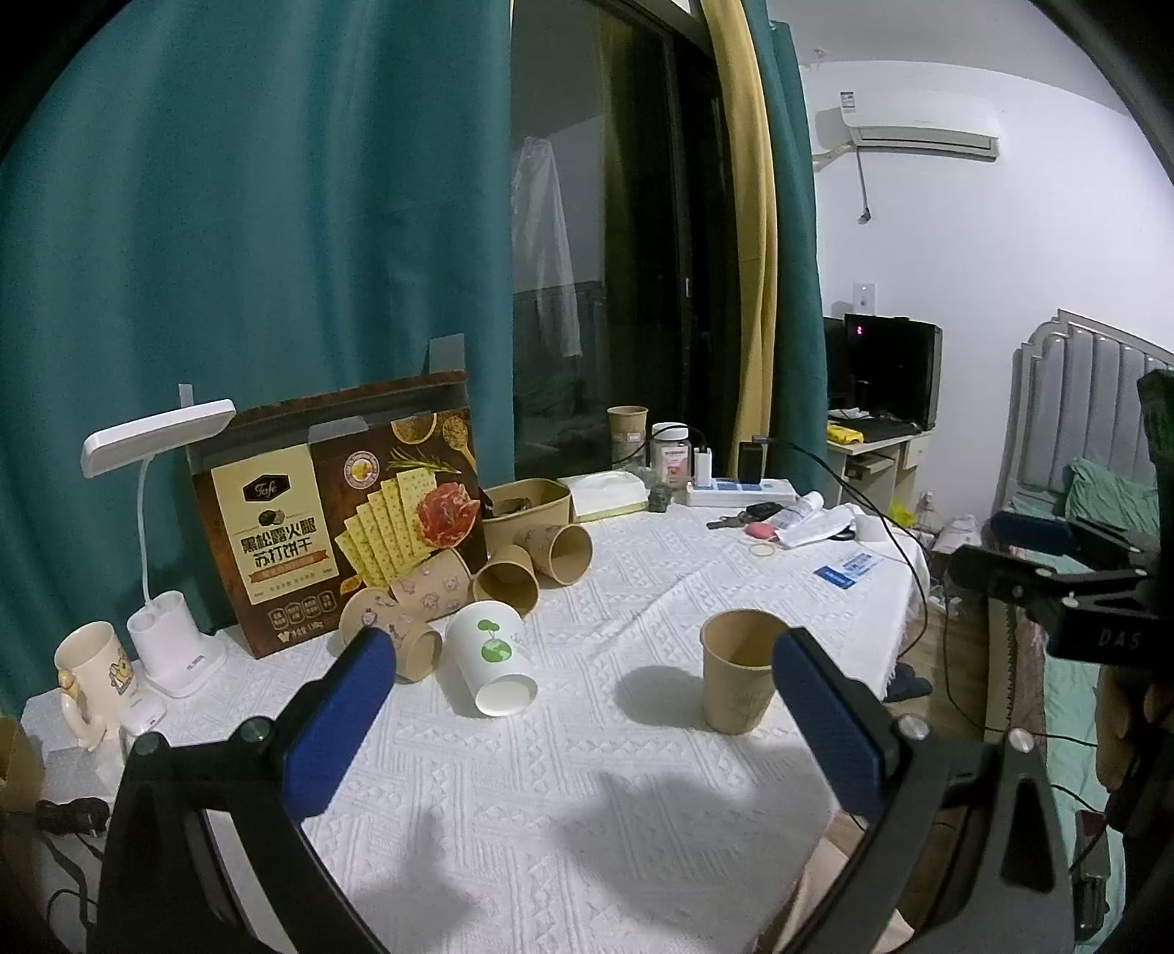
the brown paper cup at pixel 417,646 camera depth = 0.38 m
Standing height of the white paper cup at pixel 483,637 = 0.07 m
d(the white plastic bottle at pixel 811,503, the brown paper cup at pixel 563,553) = 0.41 m
